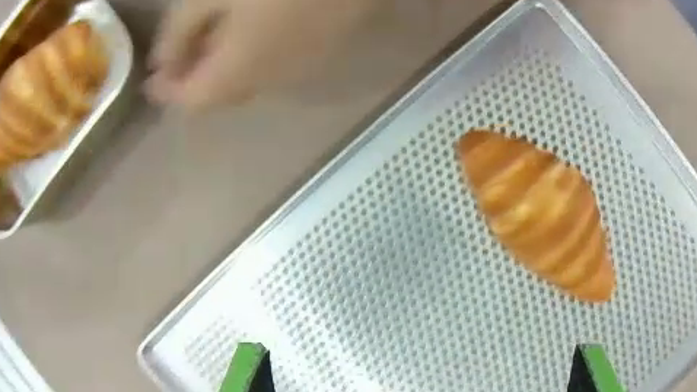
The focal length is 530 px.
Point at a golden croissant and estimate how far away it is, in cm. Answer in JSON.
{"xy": [538, 213], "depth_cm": 32.1}
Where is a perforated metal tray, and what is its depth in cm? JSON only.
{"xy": [391, 330], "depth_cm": 36.7}
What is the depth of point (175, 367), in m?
0.363
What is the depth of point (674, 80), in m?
0.368
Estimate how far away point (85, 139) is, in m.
0.304
